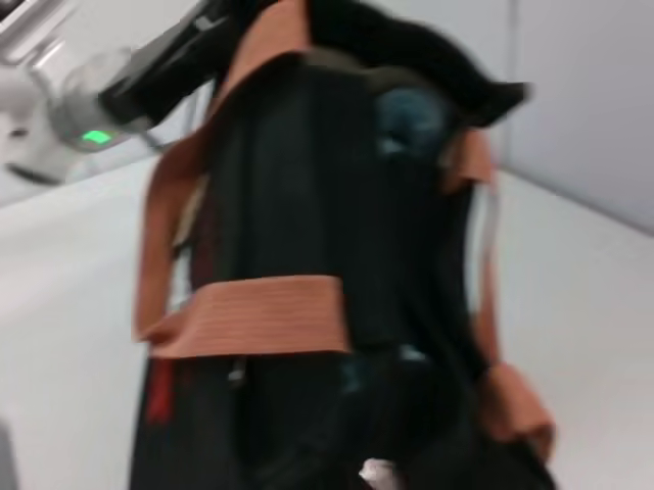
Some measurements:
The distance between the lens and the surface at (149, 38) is 0.86m.
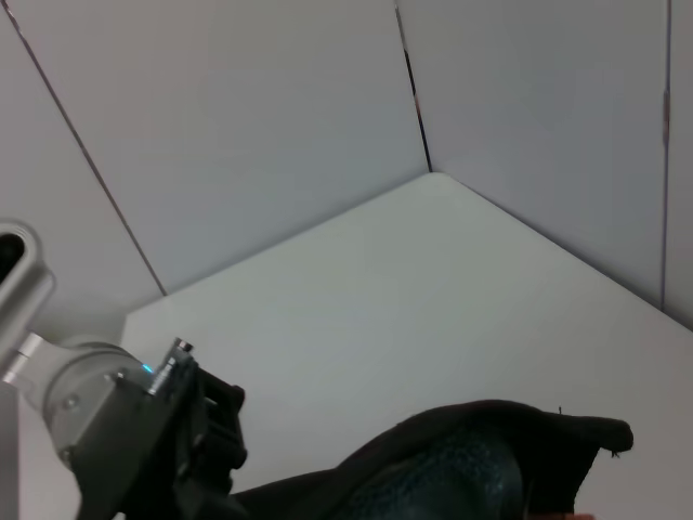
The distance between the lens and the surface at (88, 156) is 0.73m.
